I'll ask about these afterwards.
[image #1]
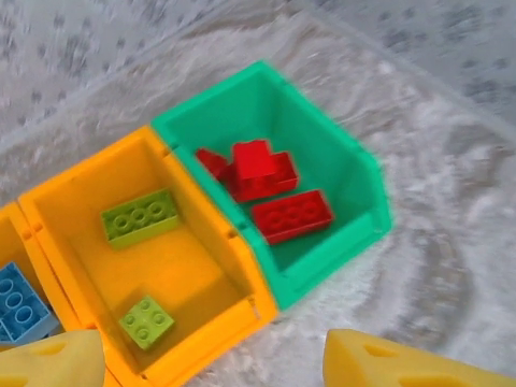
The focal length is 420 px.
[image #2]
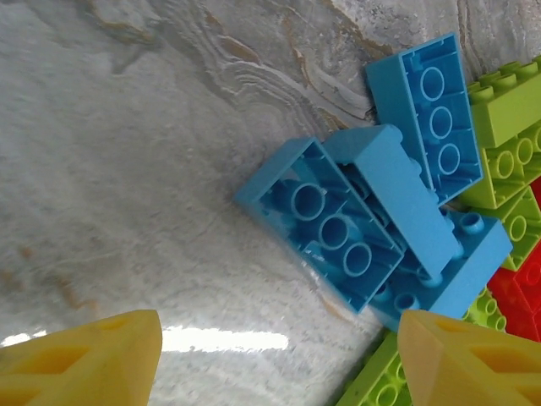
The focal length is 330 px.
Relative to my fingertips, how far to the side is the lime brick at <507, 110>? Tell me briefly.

0.095 metres to the right, more or less.

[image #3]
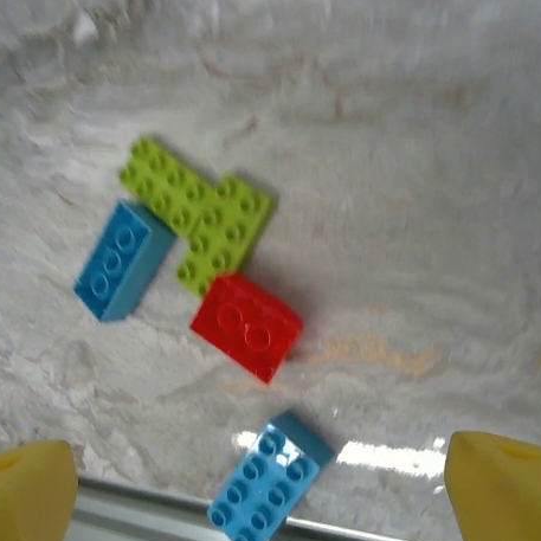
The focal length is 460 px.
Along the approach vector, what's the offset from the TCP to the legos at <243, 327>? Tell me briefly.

Roughly 0.116 metres.

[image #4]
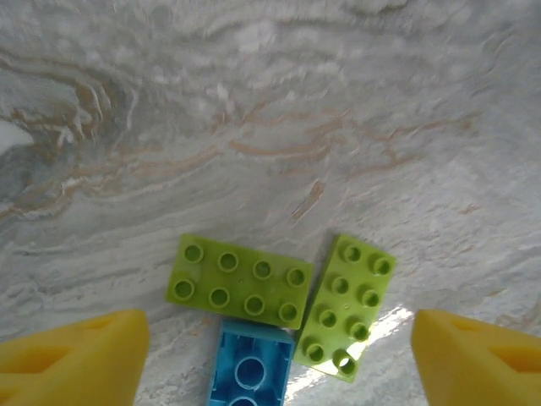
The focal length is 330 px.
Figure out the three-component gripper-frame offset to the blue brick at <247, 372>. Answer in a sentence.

The fingertips need to go 0.013 metres to the left, 0.051 metres down and 0.025 metres forward.

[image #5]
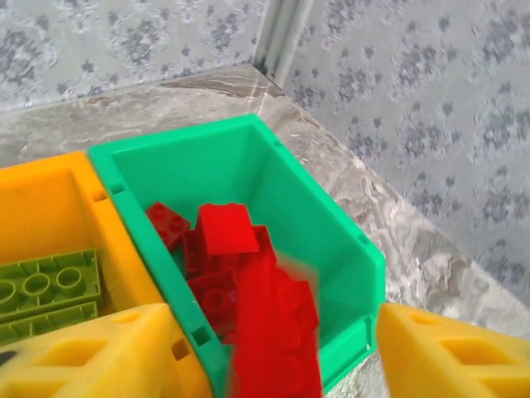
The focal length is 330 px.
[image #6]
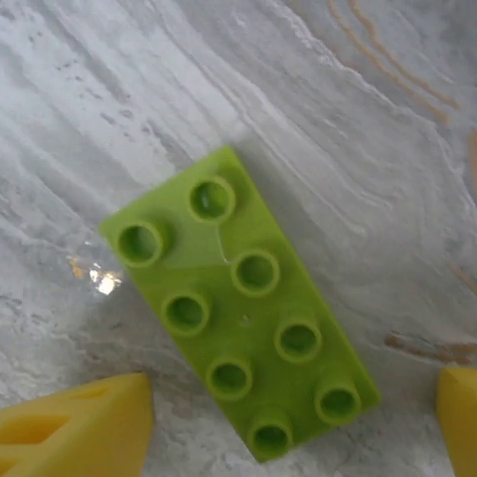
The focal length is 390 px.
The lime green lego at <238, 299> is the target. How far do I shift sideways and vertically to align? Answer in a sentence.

Move the gripper 0.011 metres to the left and 0.027 metres up.

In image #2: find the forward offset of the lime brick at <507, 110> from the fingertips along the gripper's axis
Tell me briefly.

About 0.073 metres, forward only.

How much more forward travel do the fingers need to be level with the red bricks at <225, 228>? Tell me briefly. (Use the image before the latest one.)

0.105 metres from the fingertips.

